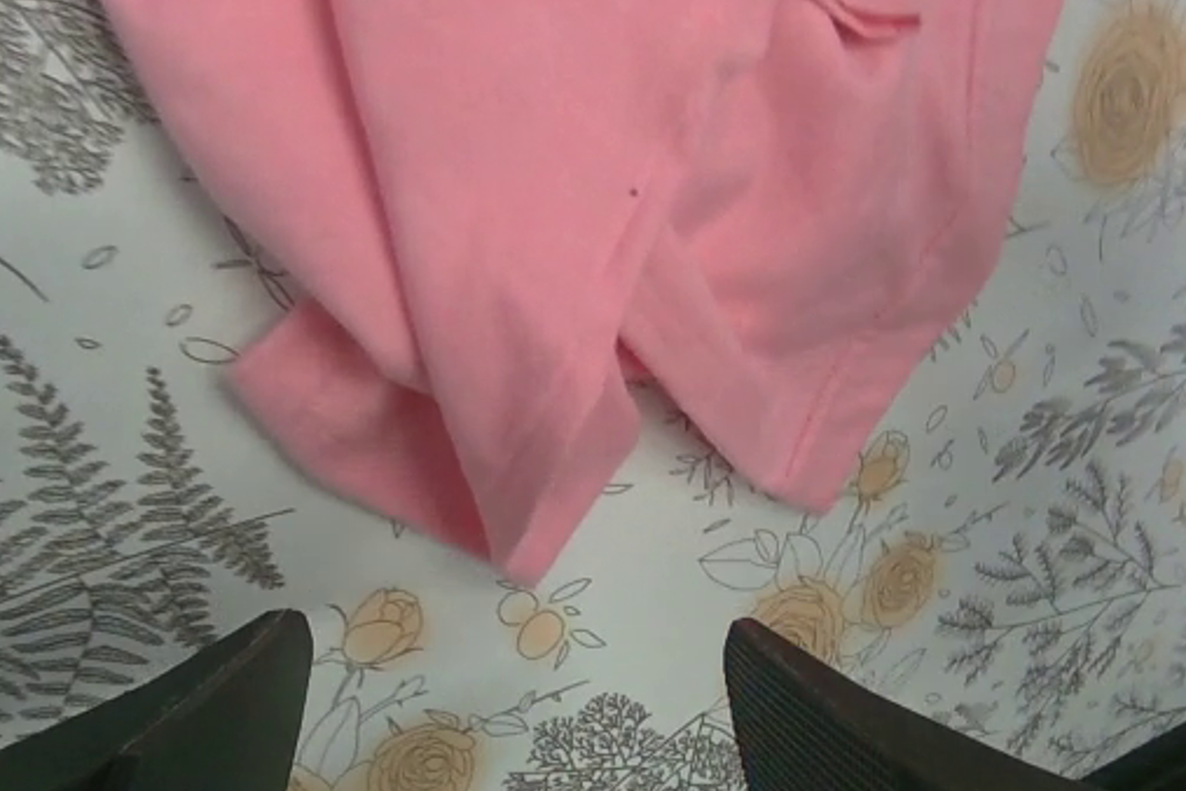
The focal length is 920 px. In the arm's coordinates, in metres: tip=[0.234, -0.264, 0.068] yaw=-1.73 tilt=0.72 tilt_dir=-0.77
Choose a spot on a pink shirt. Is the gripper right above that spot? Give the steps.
Pink shirt: pixel (726, 164)
Where the gripper would land: (402, 541)
Error right in the image ≈ 0.056 m
Error up in the image ≈ 0.075 m
Image right, in the arm's axes = (cos(yaw), sin(yaw)) = (cos(-1.73), sin(-1.73)) = (-0.159, -0.987)
Image up, in the arm's axes = (-sin(yaw), cos(yaw)) = (0.987, -0.159)
Move = error right × image right + error up × image up = 0.056 × (-0.159, -0.987) + 0.075 × (0.987, -0.159) = (0.065, -0.067) m
Target = tip + move = (0.234, -0.264) + (0.065, -0.067) = (0.299, -0.331) m
Length of the move = √(0.065² + (-0.067)²) = 0.093 m
Lined up (within 0.02 m)? 0.093 ≥ 0.02, so no
